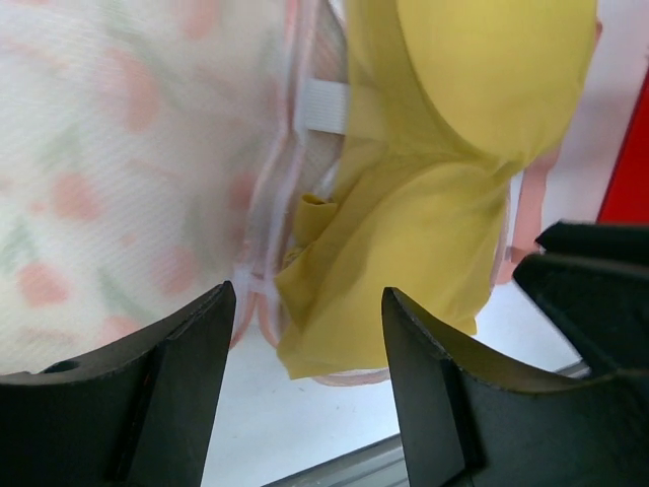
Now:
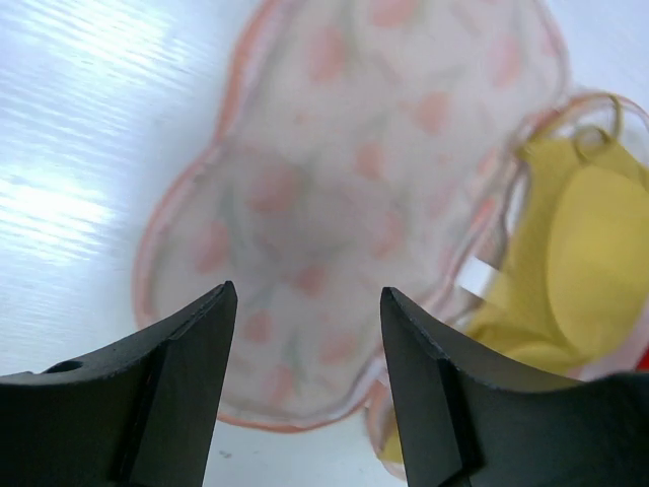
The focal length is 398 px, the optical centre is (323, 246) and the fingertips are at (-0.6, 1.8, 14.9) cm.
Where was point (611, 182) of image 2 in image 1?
out of view
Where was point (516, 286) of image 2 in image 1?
[384, 99]
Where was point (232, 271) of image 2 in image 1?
out of view
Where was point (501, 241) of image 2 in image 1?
[339, 39]
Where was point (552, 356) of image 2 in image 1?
[459, 177]
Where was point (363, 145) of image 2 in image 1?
out of view
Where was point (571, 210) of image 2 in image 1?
out of view
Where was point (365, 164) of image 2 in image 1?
out of view
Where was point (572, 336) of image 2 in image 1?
[484, 141]
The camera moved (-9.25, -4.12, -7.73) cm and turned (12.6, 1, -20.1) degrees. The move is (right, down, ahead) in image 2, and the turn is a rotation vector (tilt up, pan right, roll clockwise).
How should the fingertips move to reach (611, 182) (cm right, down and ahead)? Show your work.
Same point in image 1: out of view, so can't triangulate
Depth by eye ≈ 26.3 cm
Right of the camera ≈ 19.4 cm
Down from the camera ≈ -4.3 cm
From the fingertips = (right, down, depth) - fingertips = (19.4, -4.3, 26.3) - (-0.6, 1.8, 14.9) = (20.0, -6.1, 11.4) cm
If I closed now, would that point be between the fingertips? no
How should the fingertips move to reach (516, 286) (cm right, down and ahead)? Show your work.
Same point in image 1: (384, 99)
Lens distortion: small
Without the rotation = (384, 99) rotated by (-12.6, -1, 20.1) degrees = (404, 218)
Parallax in x = 404 - 516 = -112 px
Pixels from centre = 404 - 323 = 81 px
Depth = (focal length · move right - pixels from centre · move ahead) / parallax = (398 · (-9.25) - 81 · (-7.73)) / (-112) = (-3681.5 - (-626.13)) / (-112) = -3055.37 / (-112) = 27.3 cm
Right of the camera = (x - centre x) · depth / focal length = (516 - 323) · 27.3 / 398 = 13.2 cm
Down from the camera = (y - centre y) · depth / focal length = (286 - 246) · 27.3 / 398 = 2.7 cm
From the fingertips = (right, down, depth) - fingertips = (13.2, 2.7, 27.3) - (-0.6, 1.8, 14.9) = (13.8, 0.9, 12.4) cm
If I closed now, would that point be between the fingertips? no
